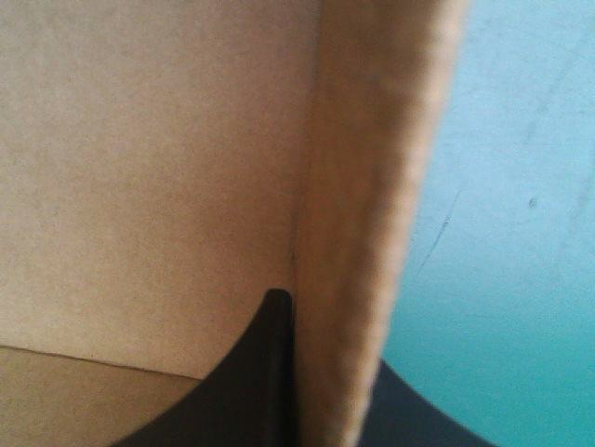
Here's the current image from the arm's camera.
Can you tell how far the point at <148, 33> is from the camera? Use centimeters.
The point at <148, 33> sits about 18.0 cm away.
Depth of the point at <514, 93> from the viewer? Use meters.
Looks like 0.187 m.
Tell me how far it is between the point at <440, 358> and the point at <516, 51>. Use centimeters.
I get 13.6 cm.
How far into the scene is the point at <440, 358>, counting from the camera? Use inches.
The point at <440, 358> sits about 8.4 in away.
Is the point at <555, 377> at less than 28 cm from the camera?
Yes
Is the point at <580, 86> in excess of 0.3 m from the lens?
No
